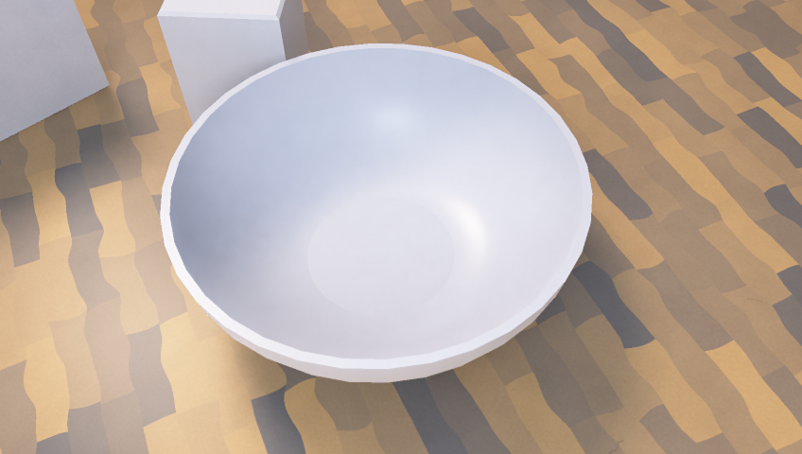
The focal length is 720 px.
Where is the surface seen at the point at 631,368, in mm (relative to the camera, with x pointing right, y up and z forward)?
(80, -49, 252)

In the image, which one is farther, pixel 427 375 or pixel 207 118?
pixel 207 118

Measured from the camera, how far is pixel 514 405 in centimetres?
24.4

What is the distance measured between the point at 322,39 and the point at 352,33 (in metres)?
0.015

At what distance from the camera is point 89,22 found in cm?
38.0

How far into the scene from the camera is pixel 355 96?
0.299 m

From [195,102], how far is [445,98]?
0.363 feet

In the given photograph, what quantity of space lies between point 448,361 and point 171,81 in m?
0.219

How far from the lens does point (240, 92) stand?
10.78 inches

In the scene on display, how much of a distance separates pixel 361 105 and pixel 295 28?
0.045 meters

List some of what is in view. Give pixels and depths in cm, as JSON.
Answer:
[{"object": "block", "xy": [228, 43], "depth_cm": 28.9}]

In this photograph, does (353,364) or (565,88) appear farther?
(565,88)

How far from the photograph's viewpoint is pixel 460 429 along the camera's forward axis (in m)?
0.239

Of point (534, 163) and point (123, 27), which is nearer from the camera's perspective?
point (534, 163)

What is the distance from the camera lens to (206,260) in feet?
0.820

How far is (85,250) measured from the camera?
287mm

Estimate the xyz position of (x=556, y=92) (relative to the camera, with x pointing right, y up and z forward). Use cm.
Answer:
(7.4, 6.4, 34.1)

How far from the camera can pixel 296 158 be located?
0.296 m
